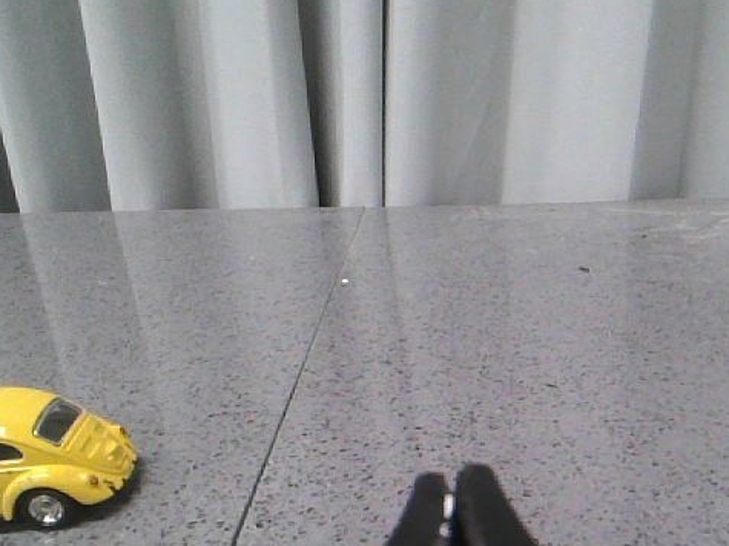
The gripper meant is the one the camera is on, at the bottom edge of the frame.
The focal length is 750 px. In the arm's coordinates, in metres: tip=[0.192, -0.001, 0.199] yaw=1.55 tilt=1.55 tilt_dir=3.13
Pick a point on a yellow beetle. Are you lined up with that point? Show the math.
Yellow beetle: at (39, 456)
Where the gripper would land if lowered vertically: below the image
Error right in the image: about -0.150 m
Error up in the image: about 0.128 m
Image right, in the arm's axes = (cos(yaw), sin(yaw)) = (cos(1.55), sin(1.55)) = (0.021, 1.000)
Image up, in the arm's axes = (-sin(yaw), cos(yaw)) = (-1.000, 0.021)
Move = error right * image right + error up * image up = -0.150 * (0.021, 1.000) + 0.128 * (-1.000, 0.021) = (-0.131, -0.147) m
New position = tip + move = (0.192, -0.001) + (-0.131, -0.147) = (0.061, -0.148) m
Distance to move = sqrt((-0.131)^2 + (-0.147)^2) = 0.197 m
Lined up (within 0.02 m)? 0.197 >= 0.02, so no
